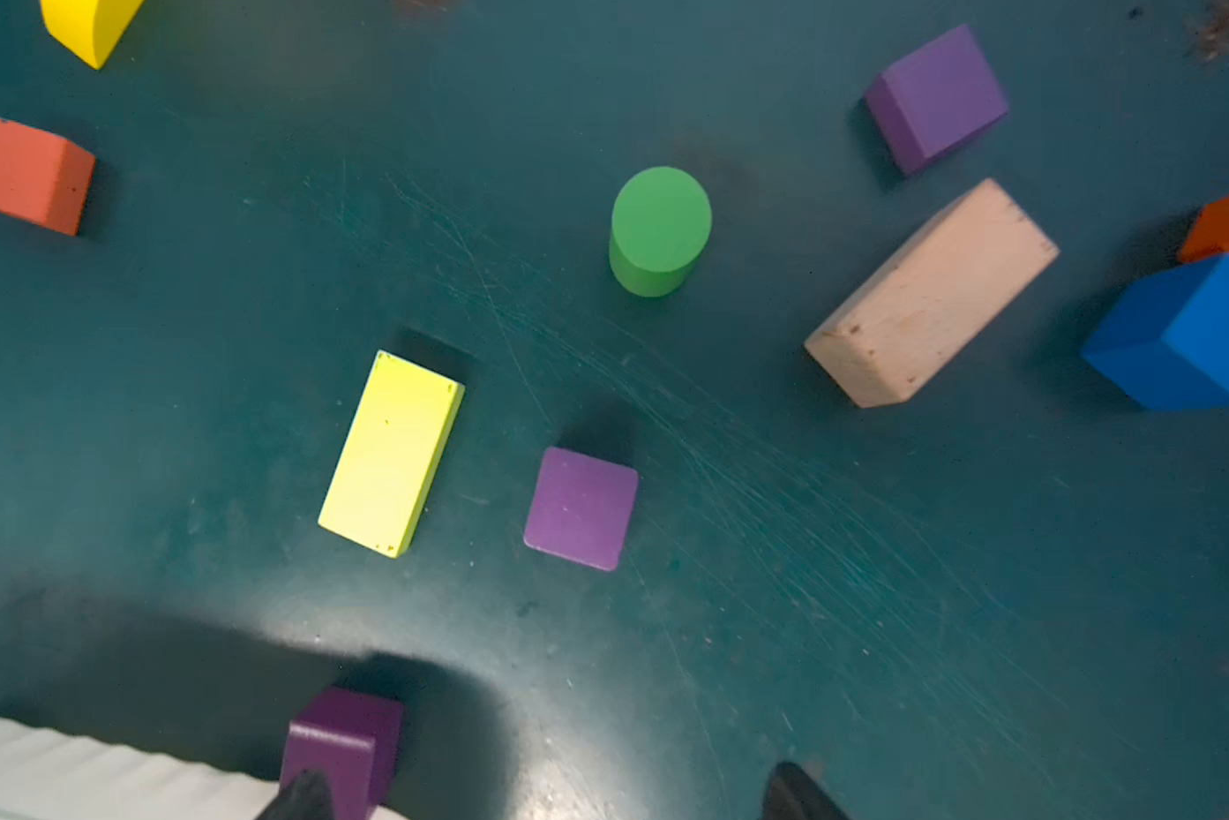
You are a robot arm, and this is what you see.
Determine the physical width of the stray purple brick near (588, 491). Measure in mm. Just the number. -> 29
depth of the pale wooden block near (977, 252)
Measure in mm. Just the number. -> 171
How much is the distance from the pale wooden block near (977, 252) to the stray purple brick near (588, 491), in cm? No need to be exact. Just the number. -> 13
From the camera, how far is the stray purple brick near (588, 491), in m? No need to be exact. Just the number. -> 0.18
